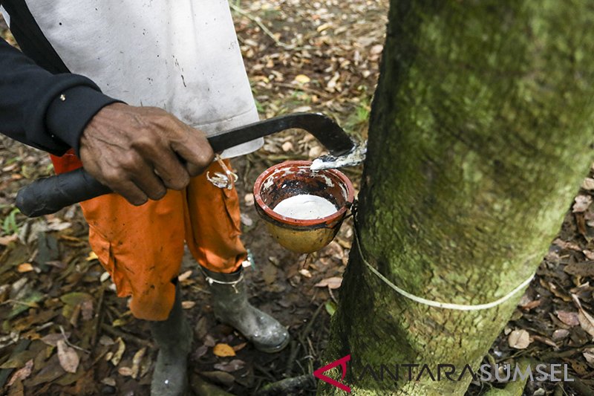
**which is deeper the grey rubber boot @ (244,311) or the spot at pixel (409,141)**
The grey rubber boot @ (244,311)

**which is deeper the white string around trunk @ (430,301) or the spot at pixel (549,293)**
The spot at pixel (549,293)

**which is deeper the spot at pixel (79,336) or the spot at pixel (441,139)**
The spot at pixel (79,336)

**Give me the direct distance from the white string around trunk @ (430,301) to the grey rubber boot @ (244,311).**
763 mm

